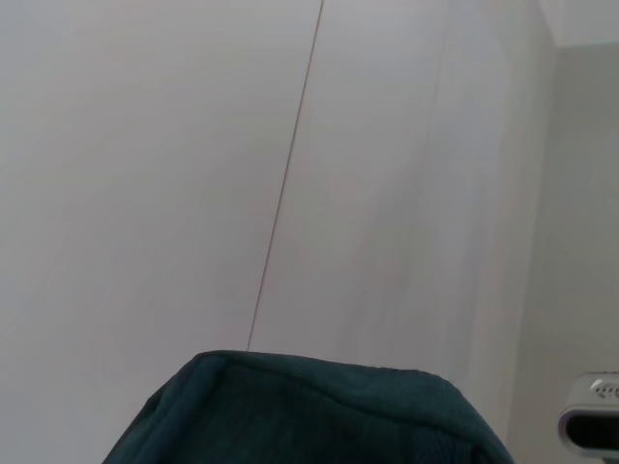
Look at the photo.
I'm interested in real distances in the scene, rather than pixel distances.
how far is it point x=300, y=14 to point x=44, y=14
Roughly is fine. 13 in.
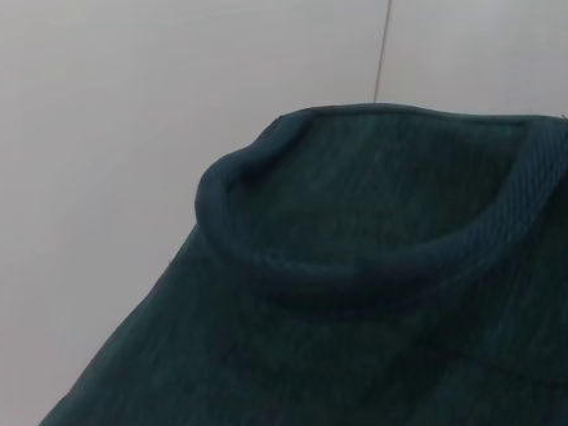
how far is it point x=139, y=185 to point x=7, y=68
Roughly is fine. 4 in.
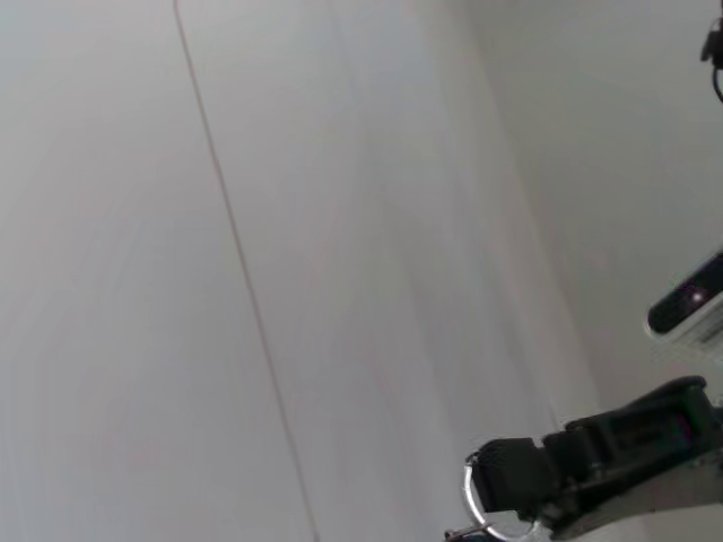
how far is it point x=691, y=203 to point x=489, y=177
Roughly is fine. 17 in.
